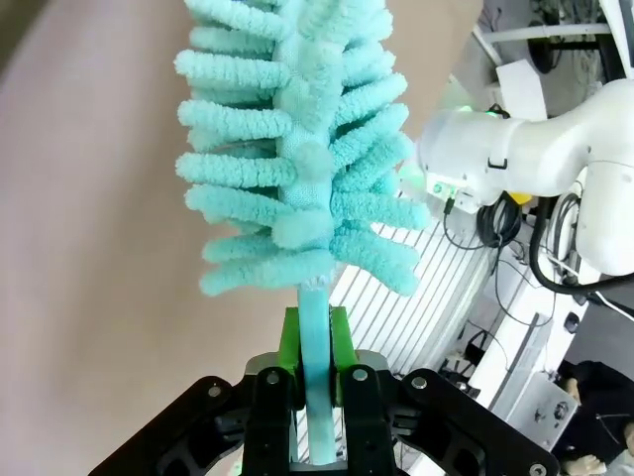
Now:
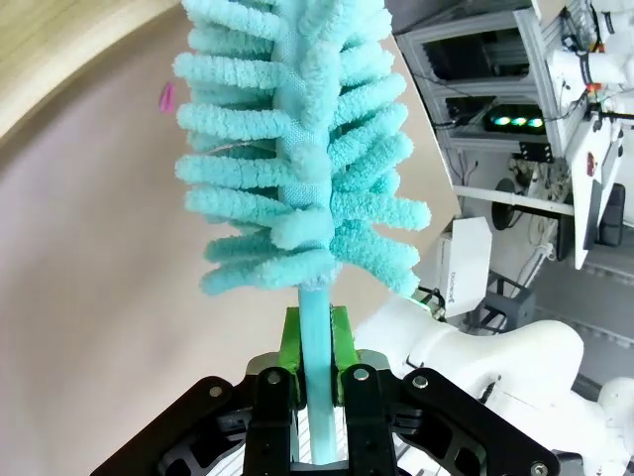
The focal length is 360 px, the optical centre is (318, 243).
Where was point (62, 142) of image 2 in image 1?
[59, 12]
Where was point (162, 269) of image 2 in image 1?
[189, 89]
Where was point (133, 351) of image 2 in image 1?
[180, 191]
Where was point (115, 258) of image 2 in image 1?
[136, 93]
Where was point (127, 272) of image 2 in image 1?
[152, 103]
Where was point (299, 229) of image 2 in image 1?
moved
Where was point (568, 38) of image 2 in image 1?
out of view
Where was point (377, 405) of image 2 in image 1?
on the gripper
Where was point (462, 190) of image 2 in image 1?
[494, 36]
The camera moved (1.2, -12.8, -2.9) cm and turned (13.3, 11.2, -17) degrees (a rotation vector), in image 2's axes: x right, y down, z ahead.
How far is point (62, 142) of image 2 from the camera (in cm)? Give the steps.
Match in image 1: (59, 12)
Lens distortion: too large to triangulate
Depth ≈ 23.6 cm
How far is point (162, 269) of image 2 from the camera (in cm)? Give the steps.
Match in image 1: (189, 89)
Lens distortion: too large to triangulate
Depth ≈ 31.3 cm
